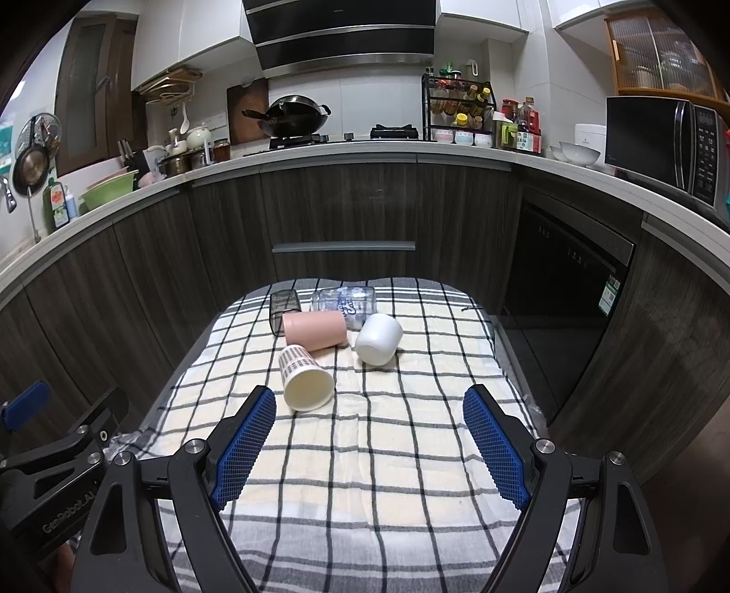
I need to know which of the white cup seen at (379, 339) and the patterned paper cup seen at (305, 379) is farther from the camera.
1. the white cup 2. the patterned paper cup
1
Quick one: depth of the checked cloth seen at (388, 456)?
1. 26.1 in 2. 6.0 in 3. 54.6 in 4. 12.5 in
4
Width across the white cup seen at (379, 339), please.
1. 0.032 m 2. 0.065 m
2
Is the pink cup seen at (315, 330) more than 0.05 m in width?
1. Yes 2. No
1
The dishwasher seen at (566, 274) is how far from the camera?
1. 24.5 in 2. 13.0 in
1
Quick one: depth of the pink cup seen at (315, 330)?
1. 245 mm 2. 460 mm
2
